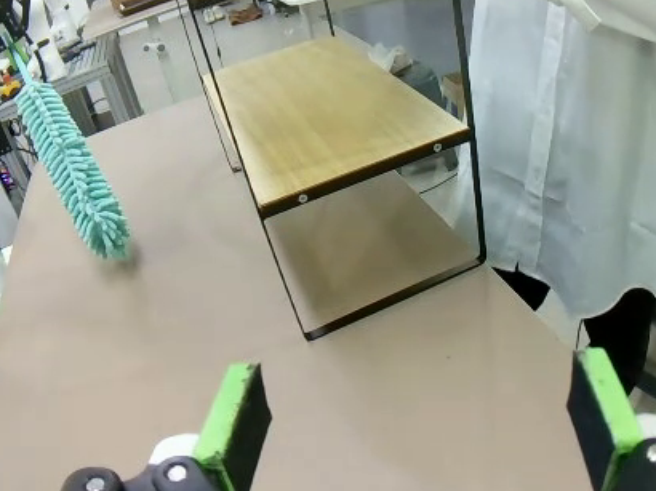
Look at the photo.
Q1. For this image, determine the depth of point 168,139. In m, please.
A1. 1.041 m.

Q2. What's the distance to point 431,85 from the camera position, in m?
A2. 2.251 m.

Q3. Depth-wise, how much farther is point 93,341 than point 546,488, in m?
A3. 0.257 m.

